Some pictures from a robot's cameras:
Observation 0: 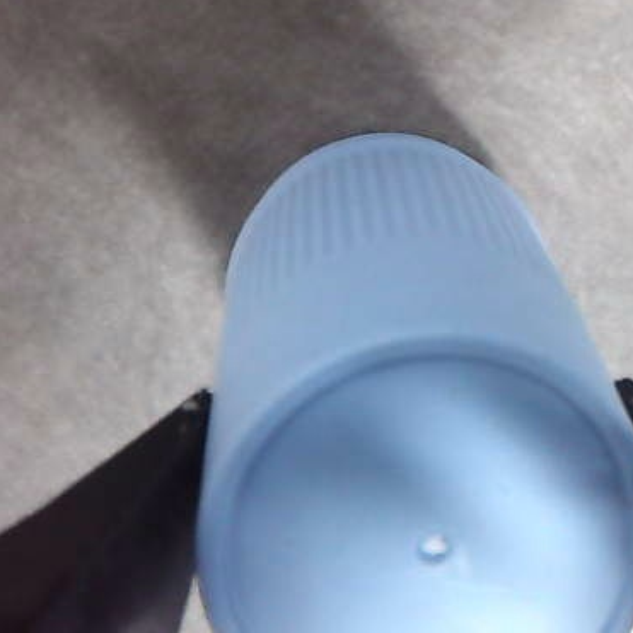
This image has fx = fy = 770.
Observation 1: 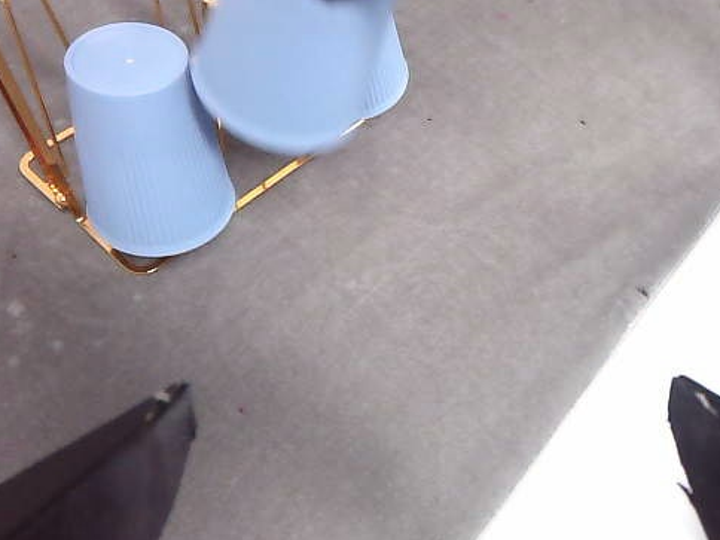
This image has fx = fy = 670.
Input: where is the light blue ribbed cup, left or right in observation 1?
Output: Left.
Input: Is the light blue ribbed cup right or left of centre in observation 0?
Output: Right.
